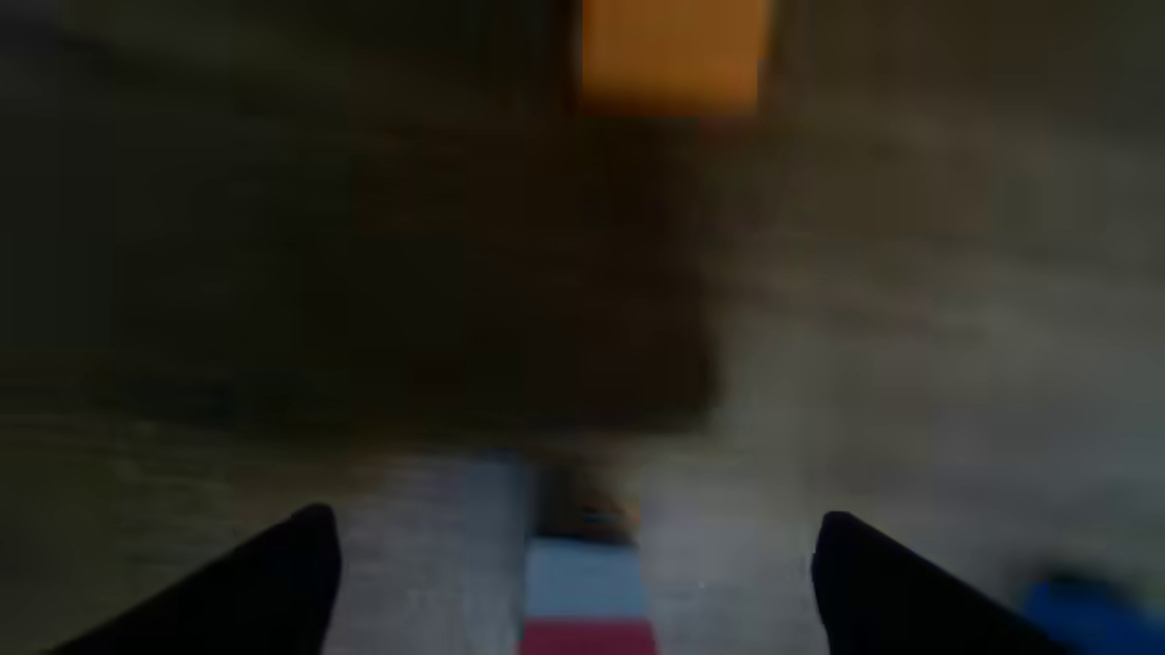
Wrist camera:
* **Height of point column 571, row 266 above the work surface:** 0.0cm
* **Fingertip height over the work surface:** 3.6cm
